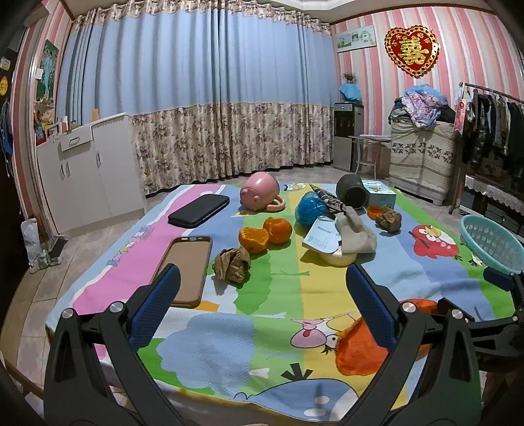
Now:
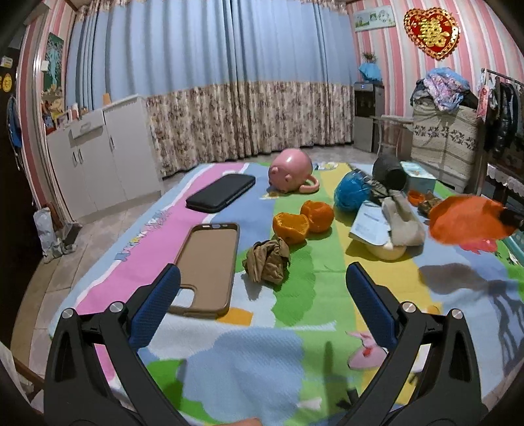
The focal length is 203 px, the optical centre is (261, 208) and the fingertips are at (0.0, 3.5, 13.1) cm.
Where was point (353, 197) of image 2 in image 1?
[310, 213]
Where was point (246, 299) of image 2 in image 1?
[214, 294]
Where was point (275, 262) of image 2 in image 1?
[237, 265]
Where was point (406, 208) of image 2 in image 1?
[357, 221]
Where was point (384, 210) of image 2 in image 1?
[336, 223]
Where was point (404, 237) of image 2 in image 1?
[353, 246]
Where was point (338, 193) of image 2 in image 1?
[298, 210]
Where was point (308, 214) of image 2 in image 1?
[268, 228]
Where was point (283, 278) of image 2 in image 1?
[243, 278]
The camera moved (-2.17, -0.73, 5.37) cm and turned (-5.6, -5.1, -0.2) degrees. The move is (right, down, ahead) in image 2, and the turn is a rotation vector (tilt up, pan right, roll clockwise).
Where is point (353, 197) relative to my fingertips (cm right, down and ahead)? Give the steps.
Same point in image 1: (310, 213)
Lens distortion: too large to triangulate
Estimated depth: about 27.5 cm
Right of the camera: about 13.4 cm
Down from the camera: about -1.7 cm
From the fingertips = (right, down, depth) - fingertips = (13.4, -1.7, 27.5) - (0.0, 3.5, 13.1) = (13.4, -5.2, 14.4) cm
Is that point where the fingertips would close? no
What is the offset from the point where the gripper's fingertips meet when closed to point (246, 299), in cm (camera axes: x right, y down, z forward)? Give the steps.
Same point in image 1: (214, 294)
Lens distortion: too large to triangulate
Estimated depth: about 18.3 cm
Right of the camera: about -1.5 cm
Down from the camera: about 8.8 cm
From the fingertips = (right, down, depth) - fingertips = (-1.5, 8.8, 18.3) - (0.0, 3.5, 13.1) = (-1.5, 5.3, 5.2) cm
Is that point where the fingertips would close? no
